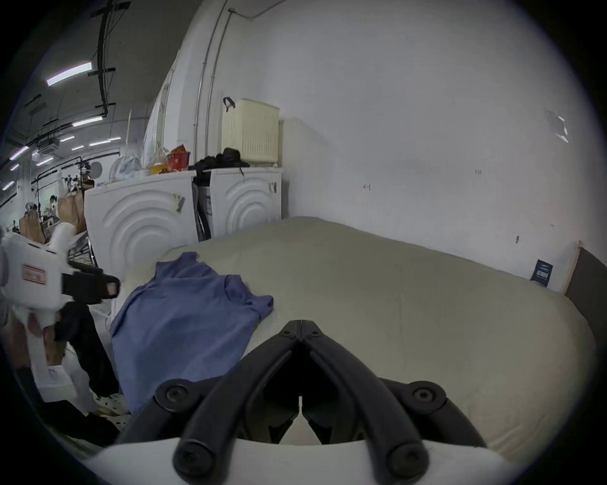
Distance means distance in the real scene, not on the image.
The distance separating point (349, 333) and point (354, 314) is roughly 5.9 centimeters.
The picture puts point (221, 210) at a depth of 91.1 centimeters.
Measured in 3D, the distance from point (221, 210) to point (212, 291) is 60.9 centimeters.
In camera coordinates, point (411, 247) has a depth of 81.1 centimeters.
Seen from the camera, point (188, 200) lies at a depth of 74.7 centimeters.
